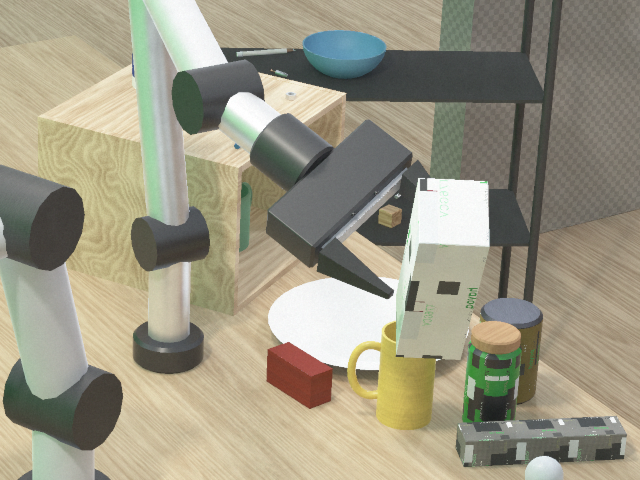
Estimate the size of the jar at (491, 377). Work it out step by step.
True span: about 11.6 cm
Edge pixels: (488, 421), (497, 321)
Span in pixels = sqrt((497 - 488)^2 + (421 - 321)^2) = 100 px
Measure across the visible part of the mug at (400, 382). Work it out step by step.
True span: about 12.1 cm
Edge pixels: (366, 341), (430, 418)
Span in pixels = sqrt((430 - 366)^2 + (418 - 341)^2) = 100 px
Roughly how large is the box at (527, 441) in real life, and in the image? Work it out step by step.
True span: about 19.3 cm
Edge pixels: (456, 445), (626, 437)
Span in pixels = sqrt((626 - 456)^2 + (445 - 437)^2) = 170 px
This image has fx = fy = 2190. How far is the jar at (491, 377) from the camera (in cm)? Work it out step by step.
Distance from the camera = focal length * true span / span in pixels = 2190 * 11.6 / 100 = 254.0 cm
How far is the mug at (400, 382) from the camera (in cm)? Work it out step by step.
Distance from the camera = focal length * true span / span in pixels = 2190 * 12.1 / 100 = 265.0 cm
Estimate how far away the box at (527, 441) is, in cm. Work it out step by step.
Distance from the camera = focal length * true span / span in pixels = 2190 * 19.3 / 170 = 248.6 cm
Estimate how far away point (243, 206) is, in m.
2.890
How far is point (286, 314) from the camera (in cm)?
274.8
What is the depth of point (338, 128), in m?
2.935
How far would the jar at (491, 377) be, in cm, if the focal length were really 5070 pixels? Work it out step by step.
Distance from the camera = focal length * true span / span in pixels = 5070 * 11.6 / 100 = 588.1 cm
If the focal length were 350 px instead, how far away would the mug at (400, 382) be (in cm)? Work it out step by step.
Distance from the camera = focal length * true span / span in pixels = 350 * 12.1 / 100 = 42.4 cm
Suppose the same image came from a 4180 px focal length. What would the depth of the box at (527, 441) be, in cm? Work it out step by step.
Distance from the camera = focal length * true span / span in pixels = 4180 * 19.3 / 170 = 474.6 cm
